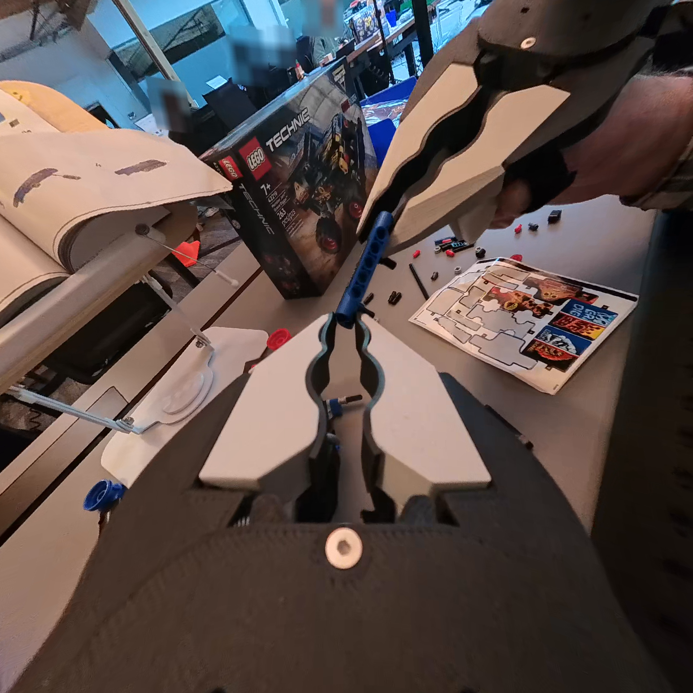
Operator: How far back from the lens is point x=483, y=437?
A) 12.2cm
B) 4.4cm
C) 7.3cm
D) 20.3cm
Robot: C
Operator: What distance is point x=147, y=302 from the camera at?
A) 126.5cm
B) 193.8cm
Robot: A
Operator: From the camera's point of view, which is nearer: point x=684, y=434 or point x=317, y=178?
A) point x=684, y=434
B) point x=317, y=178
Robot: A
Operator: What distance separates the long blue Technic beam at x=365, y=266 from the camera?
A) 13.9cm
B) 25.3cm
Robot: A
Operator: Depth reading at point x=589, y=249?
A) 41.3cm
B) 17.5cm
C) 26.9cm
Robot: C
